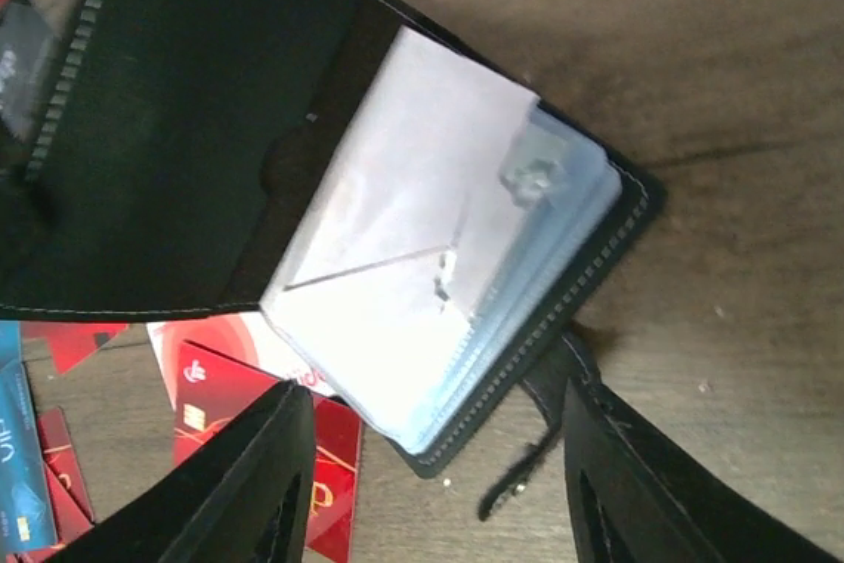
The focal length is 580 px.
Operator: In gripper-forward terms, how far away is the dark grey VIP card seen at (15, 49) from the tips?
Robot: About 204 millimeters.
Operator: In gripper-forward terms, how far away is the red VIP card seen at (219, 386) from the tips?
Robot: About 89 millimeters.
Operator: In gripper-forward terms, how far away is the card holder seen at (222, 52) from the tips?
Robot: About 63 millimeters.
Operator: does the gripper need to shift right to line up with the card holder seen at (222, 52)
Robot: No.
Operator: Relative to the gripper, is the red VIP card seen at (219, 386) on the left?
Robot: Yes.
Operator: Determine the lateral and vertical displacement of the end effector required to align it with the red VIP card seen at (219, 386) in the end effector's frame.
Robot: 79 millimeters to the left / 76 millimeters down.
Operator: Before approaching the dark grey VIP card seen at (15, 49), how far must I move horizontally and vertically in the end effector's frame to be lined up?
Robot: 201 millimeters to the left / 25 millimeters up.
